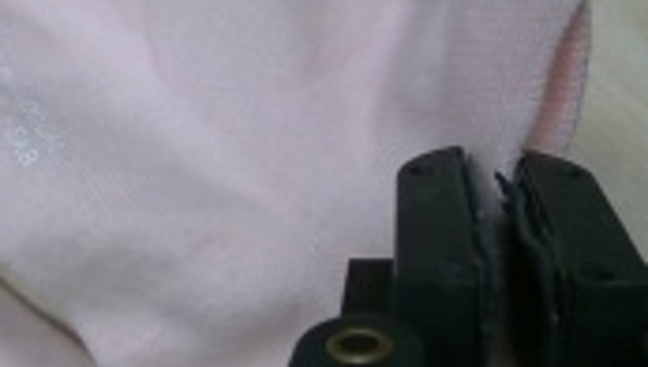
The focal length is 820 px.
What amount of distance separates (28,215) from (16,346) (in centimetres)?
6.2

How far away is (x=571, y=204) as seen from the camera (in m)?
0.087

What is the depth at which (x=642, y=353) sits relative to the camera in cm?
6.9

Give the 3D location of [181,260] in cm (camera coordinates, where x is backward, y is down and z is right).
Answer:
(-12.2, 1.1, -2.0)

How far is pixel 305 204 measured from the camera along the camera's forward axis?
12.2cm

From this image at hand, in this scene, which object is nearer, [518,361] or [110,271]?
[518,361]

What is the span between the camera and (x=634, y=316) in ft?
0.235

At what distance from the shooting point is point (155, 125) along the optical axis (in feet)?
0.453

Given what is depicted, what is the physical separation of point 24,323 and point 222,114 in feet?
0.258

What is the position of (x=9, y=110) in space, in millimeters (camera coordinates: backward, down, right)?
(-142, -12, -52)

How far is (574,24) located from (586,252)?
0.035 meters

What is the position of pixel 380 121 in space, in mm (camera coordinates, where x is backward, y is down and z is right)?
(-122, -9, 9)

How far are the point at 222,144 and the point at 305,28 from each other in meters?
0.024

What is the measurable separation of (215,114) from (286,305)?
37mm

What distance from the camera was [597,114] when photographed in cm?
17.7

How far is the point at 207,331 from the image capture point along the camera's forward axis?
0.394ft

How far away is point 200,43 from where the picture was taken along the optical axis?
14.2cm

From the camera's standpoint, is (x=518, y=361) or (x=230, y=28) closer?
(x=518, y=361)

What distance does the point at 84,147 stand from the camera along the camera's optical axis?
0.446ft

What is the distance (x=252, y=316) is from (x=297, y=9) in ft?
0.173
